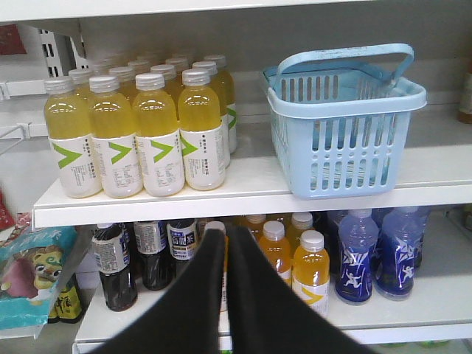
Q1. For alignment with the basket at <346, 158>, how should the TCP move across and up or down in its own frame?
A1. Go 16.9cm to the right and 10.6cm down.

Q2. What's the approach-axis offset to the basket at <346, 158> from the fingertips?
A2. 36.0cm in the pointing direction.

